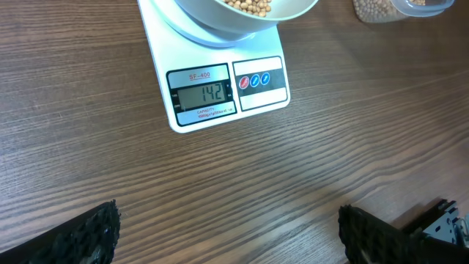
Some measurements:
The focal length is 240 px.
<question>To center the bowl at (210, 11) on the gripper's axis, what sideways and vertical motion is required?
[A] 0.019 metres to the left; 0.076 metres down [B] 0.019 metres to the left; 0.076 metres up</question>
<answer>[B] 0.019 metres to the left; 0.076 metres up</answer>
<question>In gripper-forward terms, how far away is the scale at (222, 70) from the tips?
[A] 0.185 metres [B] 0.120 metres [C] 0.050 metres [D] 0.077 metres</question>
<answer>[A] 0.185 metres</answer>
<question>Up or down in the image to point at the scale at (222, 70)?
[A] down [B] up</question>
<answer>[B] up</answer>
<question>to reach the scale at (222, 70) do the jaws go right?
[A] No [B] Yes</question>
<answer>[A] No</answer>
